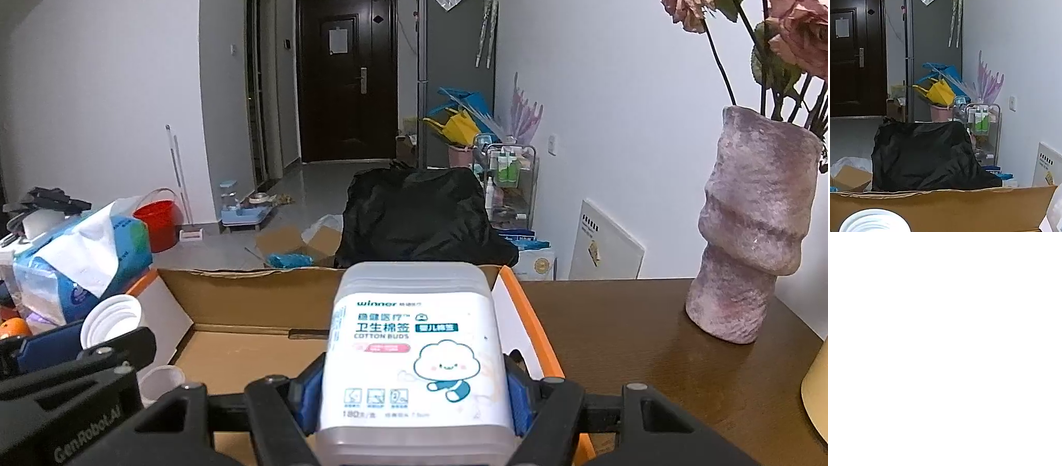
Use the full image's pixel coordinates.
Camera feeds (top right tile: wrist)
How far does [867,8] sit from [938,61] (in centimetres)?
207.2

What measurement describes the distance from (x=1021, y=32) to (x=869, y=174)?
50.35 inches

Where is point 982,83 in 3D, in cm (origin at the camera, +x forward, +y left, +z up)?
(234.4, -30.3, 26.7)

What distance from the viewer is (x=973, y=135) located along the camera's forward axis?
190.2 cm

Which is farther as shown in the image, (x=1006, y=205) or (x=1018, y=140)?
(x=1018, y=140)

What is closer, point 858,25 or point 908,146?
point 908,146

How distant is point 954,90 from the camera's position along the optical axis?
247.4 centimetres

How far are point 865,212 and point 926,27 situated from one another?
110.59 inches

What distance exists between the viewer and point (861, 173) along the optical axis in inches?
67.25

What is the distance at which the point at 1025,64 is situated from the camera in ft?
5.335

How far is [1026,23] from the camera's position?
1.572 meters

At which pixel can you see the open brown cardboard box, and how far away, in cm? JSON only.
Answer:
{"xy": [931, 206], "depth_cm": 32.6}

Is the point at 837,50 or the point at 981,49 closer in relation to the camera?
the point at 981,49

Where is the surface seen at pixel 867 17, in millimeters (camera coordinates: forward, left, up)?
(4247, 1141, 1591)

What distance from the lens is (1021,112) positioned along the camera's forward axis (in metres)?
1.680

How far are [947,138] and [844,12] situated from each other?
11.788ft

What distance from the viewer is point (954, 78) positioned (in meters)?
2.488

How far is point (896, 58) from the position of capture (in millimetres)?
4463
